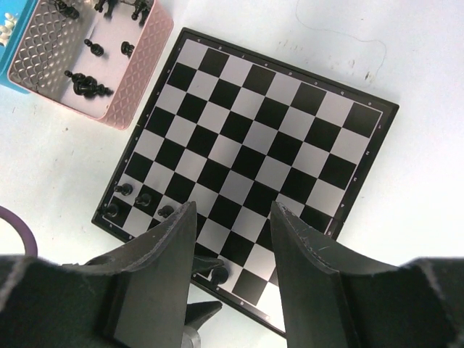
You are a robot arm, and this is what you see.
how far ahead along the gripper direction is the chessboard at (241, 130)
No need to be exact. Estimated 7in.
